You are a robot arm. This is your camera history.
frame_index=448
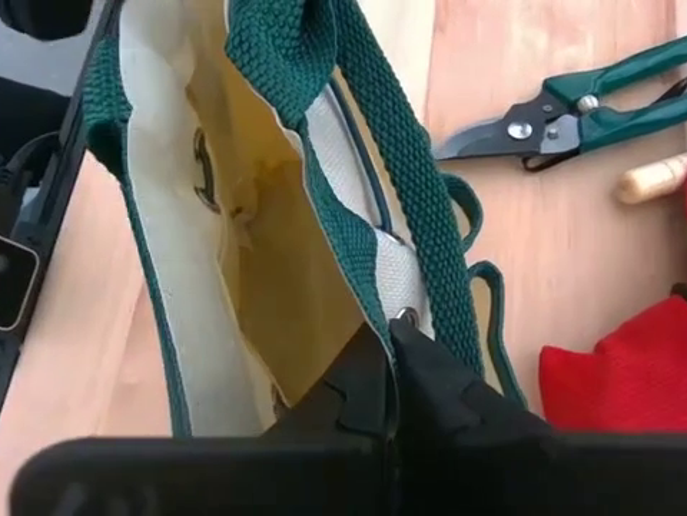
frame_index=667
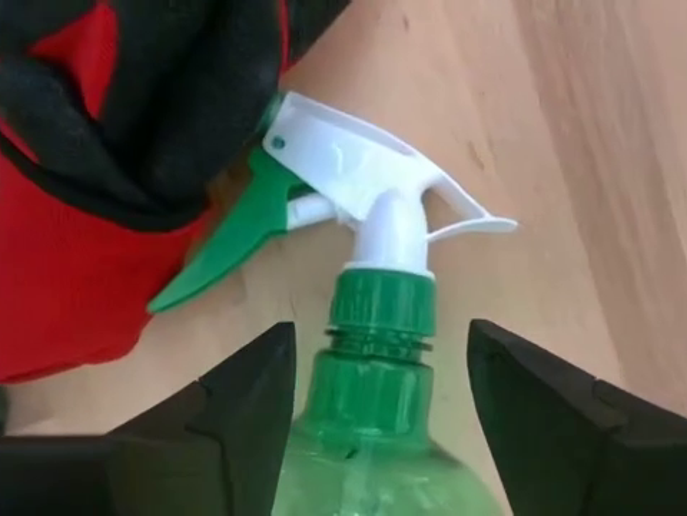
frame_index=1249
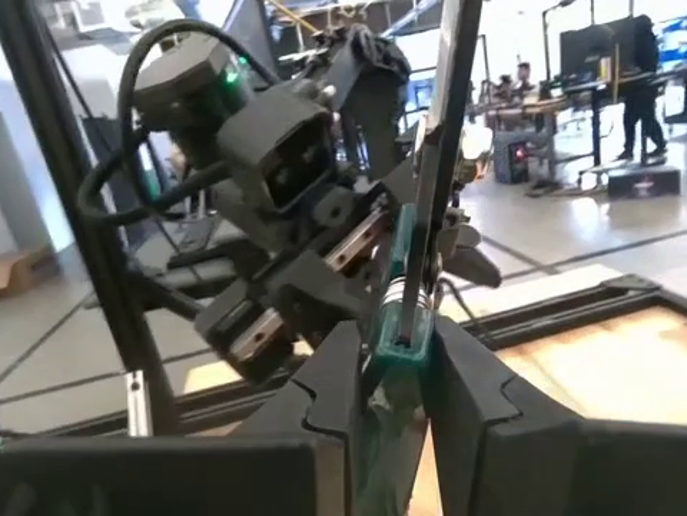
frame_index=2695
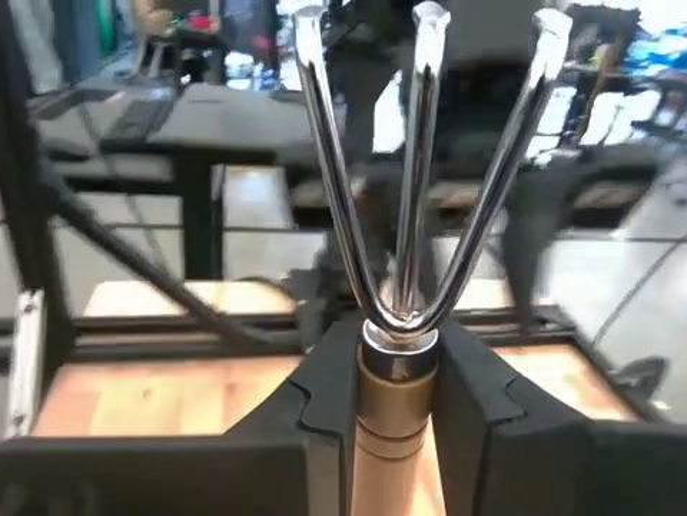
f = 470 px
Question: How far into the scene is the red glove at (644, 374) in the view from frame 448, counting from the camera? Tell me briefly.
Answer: Looks like 0.173 metres.

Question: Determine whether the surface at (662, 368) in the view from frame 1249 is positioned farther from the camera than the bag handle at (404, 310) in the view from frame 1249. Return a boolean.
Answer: true

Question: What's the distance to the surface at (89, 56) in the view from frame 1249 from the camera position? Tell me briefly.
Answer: I'd say 4.341 metres.

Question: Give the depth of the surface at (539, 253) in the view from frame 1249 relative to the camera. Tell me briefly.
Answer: Approximately 3.280 metres.

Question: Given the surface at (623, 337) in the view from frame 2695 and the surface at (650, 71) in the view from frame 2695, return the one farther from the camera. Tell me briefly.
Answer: The surface at (650, 71) in the view from frame 2695, by depth.

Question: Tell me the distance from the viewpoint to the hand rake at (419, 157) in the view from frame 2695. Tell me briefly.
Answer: It's about 0.080 metres away.

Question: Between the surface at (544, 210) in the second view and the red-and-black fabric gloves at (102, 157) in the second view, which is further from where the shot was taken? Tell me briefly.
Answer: I'd go with the surface at (544, 210) in the second view.

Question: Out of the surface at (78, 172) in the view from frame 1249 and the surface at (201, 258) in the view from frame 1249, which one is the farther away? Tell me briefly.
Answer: The surface at (201, 258) in the view from frame 1249 is further.

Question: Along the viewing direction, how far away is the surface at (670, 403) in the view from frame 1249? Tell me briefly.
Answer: Around 0.496 metres.

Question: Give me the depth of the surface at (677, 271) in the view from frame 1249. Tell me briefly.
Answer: 2.624 metres.

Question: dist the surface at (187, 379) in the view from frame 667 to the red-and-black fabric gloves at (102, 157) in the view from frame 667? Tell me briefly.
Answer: About 0.096 metres.

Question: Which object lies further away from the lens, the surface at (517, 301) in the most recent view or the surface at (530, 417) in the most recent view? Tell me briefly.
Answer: The surface at (517, 301) in the most recent view is further.

